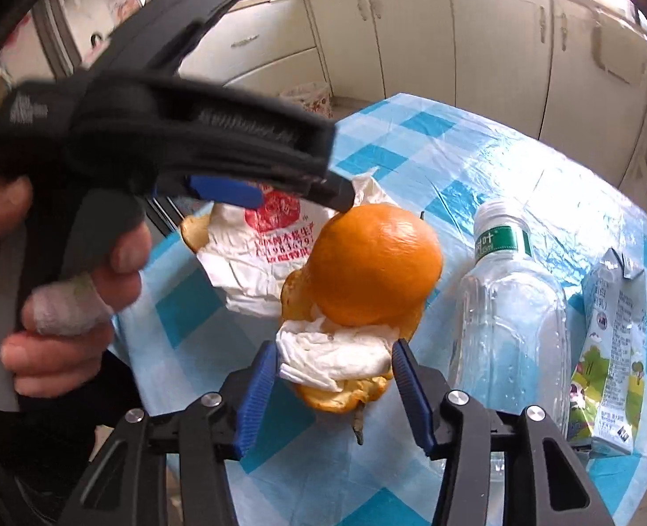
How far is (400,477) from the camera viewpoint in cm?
10.5

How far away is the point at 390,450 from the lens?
116 millimetres

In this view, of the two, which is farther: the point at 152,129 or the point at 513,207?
the point at 513,207

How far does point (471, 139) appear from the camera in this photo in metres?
0.26

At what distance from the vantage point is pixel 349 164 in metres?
0.27

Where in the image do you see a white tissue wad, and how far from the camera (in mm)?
(334, 355), 115 mm

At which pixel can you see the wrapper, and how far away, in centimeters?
(255, 259), 19.4 centimeters

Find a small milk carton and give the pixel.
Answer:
(613, 338)

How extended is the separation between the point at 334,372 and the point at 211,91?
113 mm

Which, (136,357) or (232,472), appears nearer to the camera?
(232,472)

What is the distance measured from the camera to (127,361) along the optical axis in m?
0.19

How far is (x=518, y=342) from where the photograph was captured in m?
0.09

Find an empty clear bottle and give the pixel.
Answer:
(511, 320)

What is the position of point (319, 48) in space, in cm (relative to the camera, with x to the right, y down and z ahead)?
(-3.8, -113.8, 110.7)

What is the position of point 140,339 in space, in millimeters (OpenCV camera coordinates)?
(-161, 63, 192)

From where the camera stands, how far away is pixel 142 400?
0.16 meters

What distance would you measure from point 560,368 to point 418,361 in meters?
0.08

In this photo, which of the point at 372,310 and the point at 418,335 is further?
the point at 418,335

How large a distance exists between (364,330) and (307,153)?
0.286ft

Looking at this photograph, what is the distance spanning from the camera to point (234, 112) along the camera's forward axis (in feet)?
0.21

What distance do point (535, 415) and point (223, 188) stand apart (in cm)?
20.3

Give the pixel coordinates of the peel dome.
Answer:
(374, 263)
